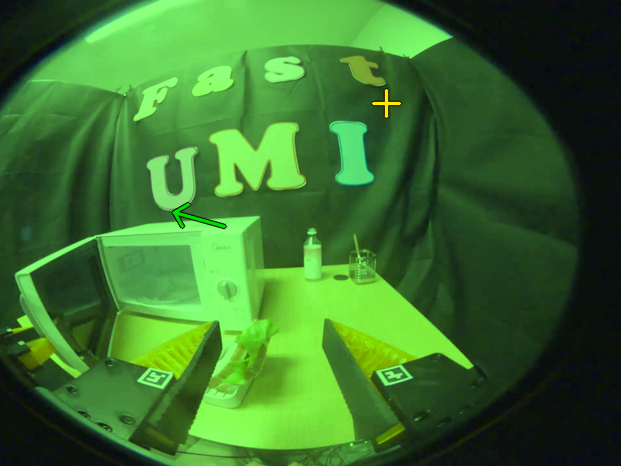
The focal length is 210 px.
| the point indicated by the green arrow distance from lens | 75.2 centimeters. |
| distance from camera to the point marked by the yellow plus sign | 73.2 centimeters. |
